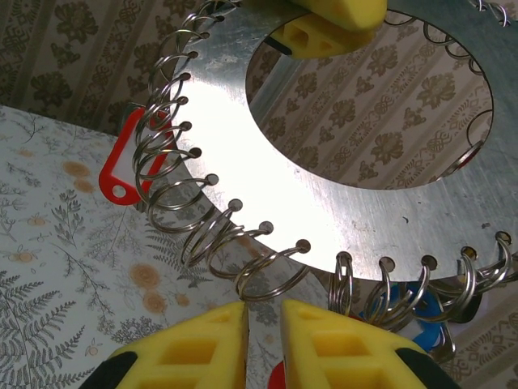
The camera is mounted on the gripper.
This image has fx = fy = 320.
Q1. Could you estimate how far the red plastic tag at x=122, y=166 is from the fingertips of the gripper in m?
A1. Approximately 0.093m

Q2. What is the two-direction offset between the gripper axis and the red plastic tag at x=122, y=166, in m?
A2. 0.063m left, then 0.023m up

